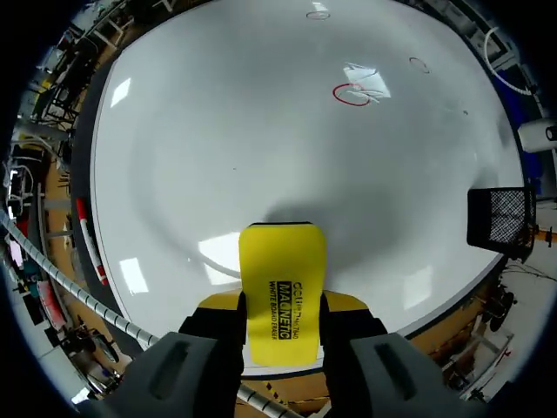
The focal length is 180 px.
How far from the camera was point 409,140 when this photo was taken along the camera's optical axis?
0.140m

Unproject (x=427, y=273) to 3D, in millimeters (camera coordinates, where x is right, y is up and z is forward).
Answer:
(156, -64, 145)

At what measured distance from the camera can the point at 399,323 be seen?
14.8 cm

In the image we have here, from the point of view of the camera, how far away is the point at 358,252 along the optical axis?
146mm

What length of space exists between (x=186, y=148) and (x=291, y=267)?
142mm

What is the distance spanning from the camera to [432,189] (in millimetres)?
141

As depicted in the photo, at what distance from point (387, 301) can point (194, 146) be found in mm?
240

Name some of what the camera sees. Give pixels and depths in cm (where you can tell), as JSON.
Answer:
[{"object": "mesh cup", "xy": [500, 219]}, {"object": "eraser", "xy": [283, 279], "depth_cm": 9.0}]

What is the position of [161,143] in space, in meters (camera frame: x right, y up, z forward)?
(-0.125, 0.072, 0.148)

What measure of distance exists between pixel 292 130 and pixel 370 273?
143 mm

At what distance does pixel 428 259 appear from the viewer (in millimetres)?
144

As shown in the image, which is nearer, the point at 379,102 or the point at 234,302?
the point at 234,302

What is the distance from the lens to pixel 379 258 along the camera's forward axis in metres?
0.146

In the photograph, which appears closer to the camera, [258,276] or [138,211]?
[258,276]

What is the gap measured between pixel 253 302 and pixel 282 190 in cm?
8.8

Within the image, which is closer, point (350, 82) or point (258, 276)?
point (258, 276)

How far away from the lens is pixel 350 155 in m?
0.143

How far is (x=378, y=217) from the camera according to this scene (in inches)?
5.69
